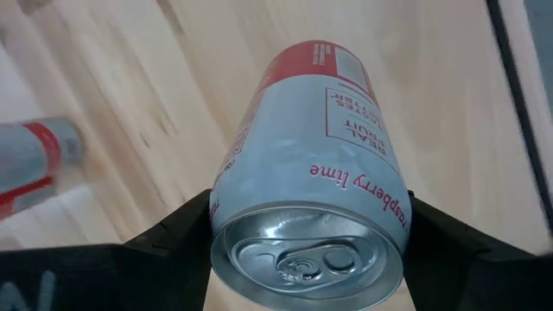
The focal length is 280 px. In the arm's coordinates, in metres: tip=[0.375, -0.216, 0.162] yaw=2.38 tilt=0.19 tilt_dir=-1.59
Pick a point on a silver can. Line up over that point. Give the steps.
Silver can: pixel (309, 208)
Going straight down, the gripper lands at: (307, 204)
Offset right in the image ≈ 0.001 m
Offset up in the image ≈ 0.015 m
Image right, in the arm's axes = (cos(yaw), sin(yaw)) = (cos(2.38), sin(2.38)) = (-0.724, 0.690)
Image up, in the arm's axes = (-sin(yaw), cos(yaw)) = (-0.690, -0.724)
Move = offset right × image right + offset up × image up = 0.001 × (-0.724, 0.690) + 0.015 × (-0.690, -0.724) = (-0.011, -0.010) m
Goal = tip + move = (0.375, -0.216) + (-0.011, -0.010) = (0.364, -0.226) m
Length of the move = √((-0.011)² + (-0.010)²) = 0.015 m
Lined up already (within 0.02 m)? 0.015 < 0.02, so yes
